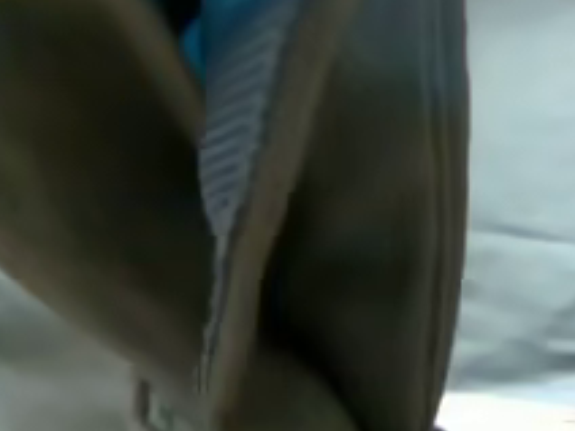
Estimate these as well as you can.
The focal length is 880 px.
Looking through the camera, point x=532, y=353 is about 28.6 centimeters away.
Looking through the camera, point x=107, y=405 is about 31.5 centimeters away.
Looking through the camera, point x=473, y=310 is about 28.0 centimeters away.
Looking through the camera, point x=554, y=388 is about 29.1 centimeters away.
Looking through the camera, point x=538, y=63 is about 24.1 centimeters away.
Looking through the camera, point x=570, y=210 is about 26.1 centimeters away.
